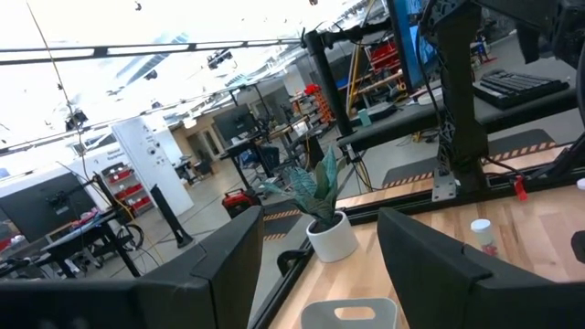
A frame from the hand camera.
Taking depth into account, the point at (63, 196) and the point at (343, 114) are 278.3 centimeters apart.
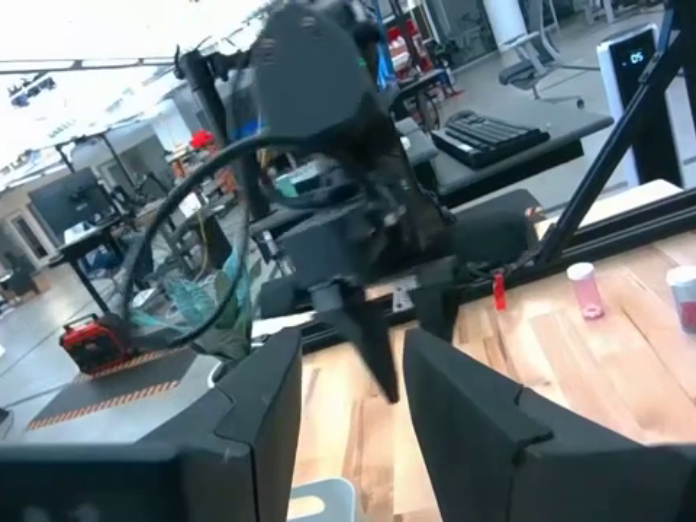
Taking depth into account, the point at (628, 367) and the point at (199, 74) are 92.9 centimeters apart.
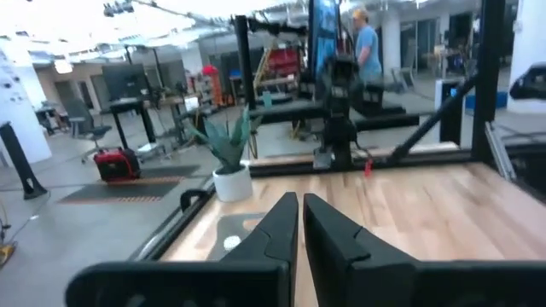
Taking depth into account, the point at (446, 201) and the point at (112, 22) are 485.9 centimeters apart.
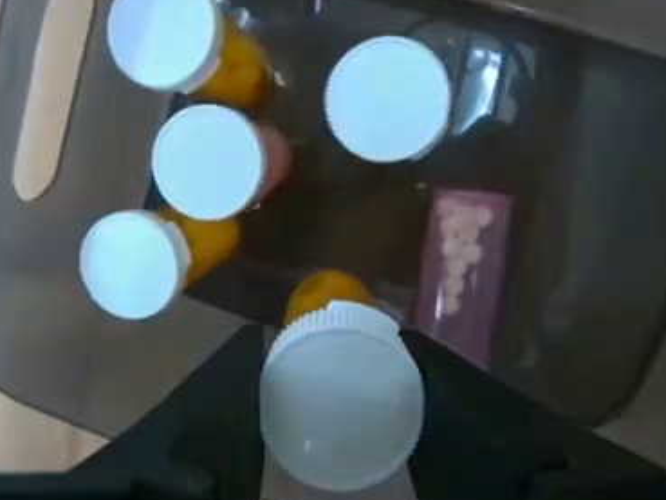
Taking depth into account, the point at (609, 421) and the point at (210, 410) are 17.5 centimeters apart.
